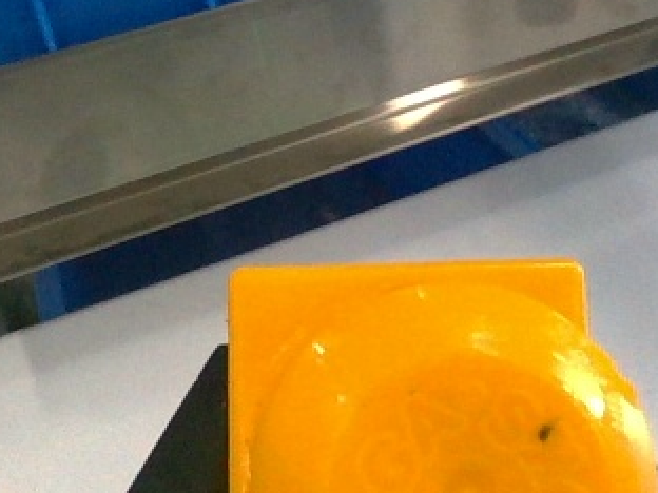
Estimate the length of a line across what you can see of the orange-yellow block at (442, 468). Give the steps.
Physical span ≈ 3.3 cm
Endpoints: (230, 468), (656, 468)
Span in pixels = 656 − 230 = 426 px
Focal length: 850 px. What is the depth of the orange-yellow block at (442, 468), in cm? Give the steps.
Depth = focal length × physical span ÷ span in pixels = 850 × 3.3 ÷ 426 = 6.6 cm
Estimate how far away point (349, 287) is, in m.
0.07
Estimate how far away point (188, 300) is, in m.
0.46
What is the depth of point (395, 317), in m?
0.07
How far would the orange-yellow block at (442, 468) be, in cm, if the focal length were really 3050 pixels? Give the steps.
Depth = focal length × physical span ÷ span in pixels = 3050 × 3.3 ÷ 426 = 23.6 cm
